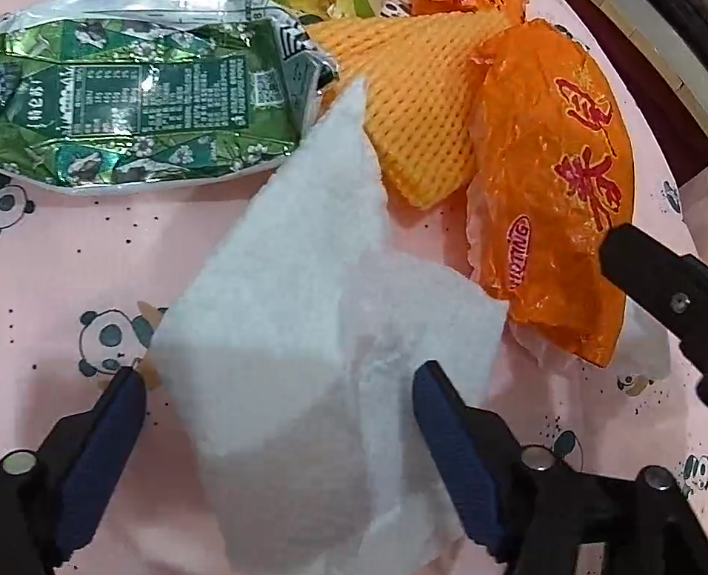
Q1. closest to cam between pixel (12, 536) and pixel (73, 299)?
A1. pixel (12, 536)

Q2. I want to know how far the white tissue at (313, 359) is from the camera. Give it in cm.
A2. around 11 centimetres

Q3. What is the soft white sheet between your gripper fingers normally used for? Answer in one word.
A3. Wiping

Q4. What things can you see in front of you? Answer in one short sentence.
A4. I can see a white tissue, a green package, an orange wrapper with red writing and an orange textured mesh piece on a pink panda-print cloth.

Q5. What's the camera depth reading for the crushed green carton at (127, 100) (cm)?
A5. around 13 centimetres

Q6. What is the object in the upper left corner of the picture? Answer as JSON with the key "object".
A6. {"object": "green printed package"}

